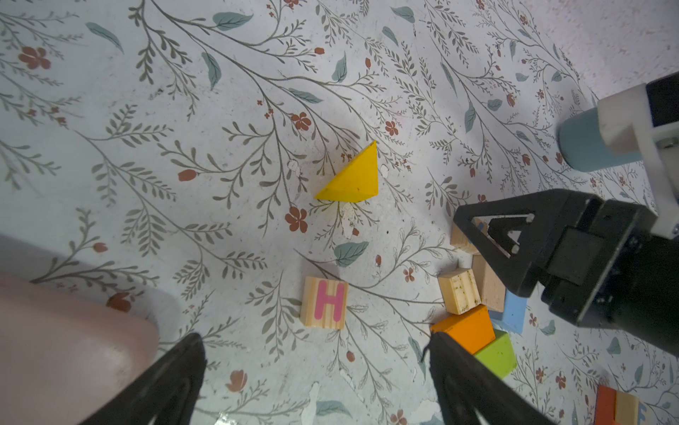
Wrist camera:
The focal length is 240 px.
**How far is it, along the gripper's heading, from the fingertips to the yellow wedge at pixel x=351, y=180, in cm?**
Approx. 9.8 centimetres.

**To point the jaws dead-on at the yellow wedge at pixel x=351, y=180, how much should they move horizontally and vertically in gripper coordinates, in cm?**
Go 2.4 centimetres to the right and 3.0 centimetres up.

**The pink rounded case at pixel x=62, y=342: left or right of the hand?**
That's left.

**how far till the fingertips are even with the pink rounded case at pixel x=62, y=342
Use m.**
Roughly 0.008 metres ahead of the tips.

